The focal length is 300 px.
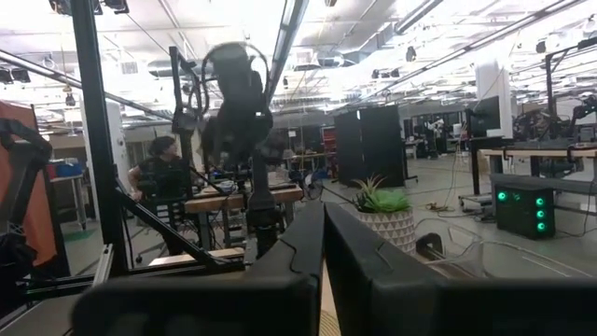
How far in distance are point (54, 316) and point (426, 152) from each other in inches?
224.87

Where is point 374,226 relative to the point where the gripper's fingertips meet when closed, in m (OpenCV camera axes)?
(0.158, 0.113, 0.551)

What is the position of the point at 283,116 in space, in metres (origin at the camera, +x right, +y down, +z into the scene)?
(-0.270, -0.931, 5.656)

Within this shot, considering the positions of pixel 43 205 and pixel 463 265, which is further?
pixel 43 205

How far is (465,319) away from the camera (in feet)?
0.113

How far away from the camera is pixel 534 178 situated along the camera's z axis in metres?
3.307

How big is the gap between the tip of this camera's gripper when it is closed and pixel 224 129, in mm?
412

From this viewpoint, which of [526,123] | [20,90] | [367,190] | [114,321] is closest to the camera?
[114,321]

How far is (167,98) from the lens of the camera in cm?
504.5

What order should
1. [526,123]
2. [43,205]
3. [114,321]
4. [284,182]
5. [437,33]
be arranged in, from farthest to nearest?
1. [437,33]
2. [526,123]
3. [43,205]
4. [284,182]
5. [114,321]

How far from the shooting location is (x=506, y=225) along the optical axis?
3381 mm

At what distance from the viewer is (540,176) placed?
3.317 m

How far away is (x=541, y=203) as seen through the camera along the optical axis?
303.3cm

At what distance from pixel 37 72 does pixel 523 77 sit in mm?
6428

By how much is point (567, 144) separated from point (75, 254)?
5415 millimetres

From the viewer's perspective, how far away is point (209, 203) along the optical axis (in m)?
1.886

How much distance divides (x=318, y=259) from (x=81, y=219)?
17.220ft

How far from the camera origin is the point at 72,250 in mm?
3518

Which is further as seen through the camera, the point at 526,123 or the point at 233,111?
the point at 526,123

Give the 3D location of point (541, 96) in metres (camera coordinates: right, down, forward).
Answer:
(2.964, -0.842, 3.632)

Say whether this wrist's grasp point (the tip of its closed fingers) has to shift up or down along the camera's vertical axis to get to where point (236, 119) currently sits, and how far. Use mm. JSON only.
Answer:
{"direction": "up", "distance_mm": 94}

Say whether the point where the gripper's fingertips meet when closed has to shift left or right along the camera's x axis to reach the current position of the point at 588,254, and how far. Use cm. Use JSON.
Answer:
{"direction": "right", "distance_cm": 249.9}

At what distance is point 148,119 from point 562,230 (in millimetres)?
5694

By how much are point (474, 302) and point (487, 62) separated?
17.960ft

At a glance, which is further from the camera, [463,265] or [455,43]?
[455,43]

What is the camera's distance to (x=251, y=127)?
1.649ft

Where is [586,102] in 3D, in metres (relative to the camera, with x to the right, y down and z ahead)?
(3.125, -0.689, 3.242)
